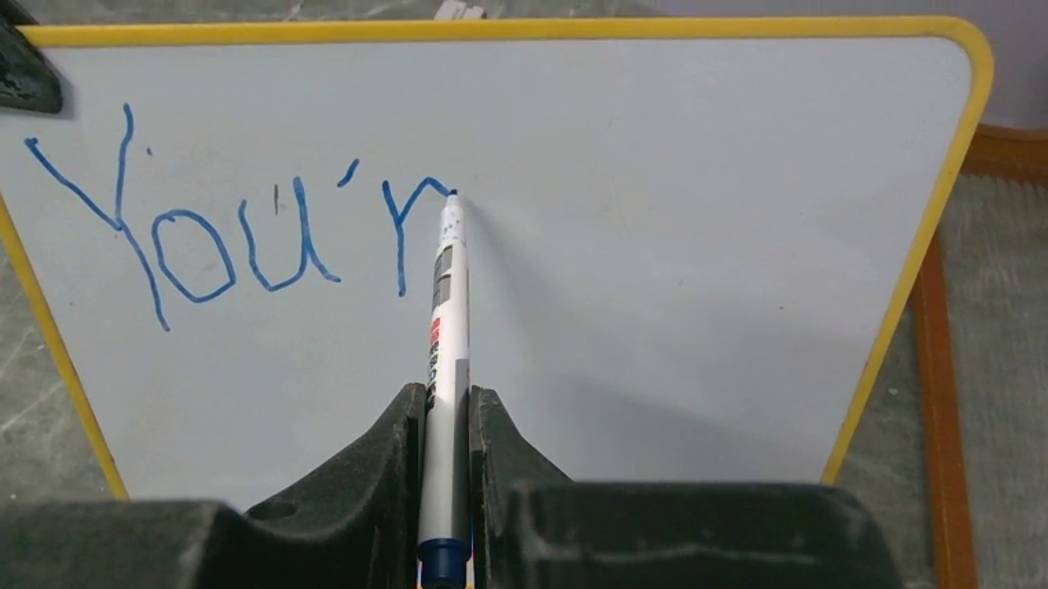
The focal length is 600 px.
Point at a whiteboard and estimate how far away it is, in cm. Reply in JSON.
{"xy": [702, 165], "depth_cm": 20.5}
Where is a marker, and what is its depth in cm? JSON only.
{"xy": [442, 537], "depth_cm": 10.6}
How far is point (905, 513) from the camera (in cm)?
37.1
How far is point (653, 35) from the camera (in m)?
0.184
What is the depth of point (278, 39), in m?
0.185
